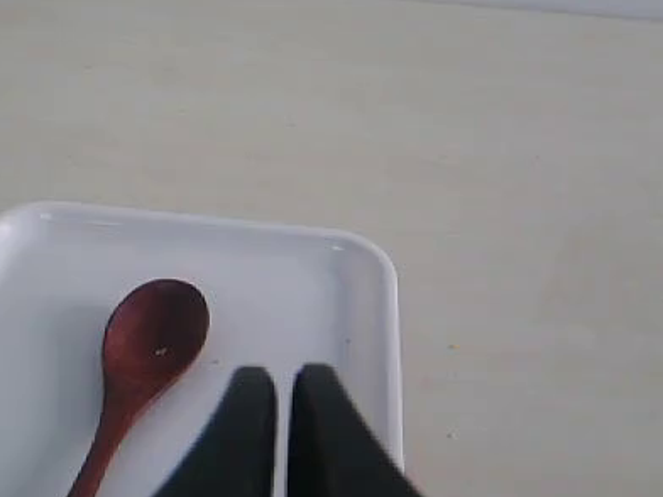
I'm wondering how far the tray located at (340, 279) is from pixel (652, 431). 14.5 centimetres
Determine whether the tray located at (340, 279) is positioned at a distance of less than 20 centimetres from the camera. No
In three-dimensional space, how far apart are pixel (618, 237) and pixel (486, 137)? 10.5 centimetres
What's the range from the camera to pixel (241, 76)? 54.1 centimetres
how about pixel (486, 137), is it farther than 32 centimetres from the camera Yes
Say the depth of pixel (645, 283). 41.5 centimetres
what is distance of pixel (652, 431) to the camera 34.5 centimetres
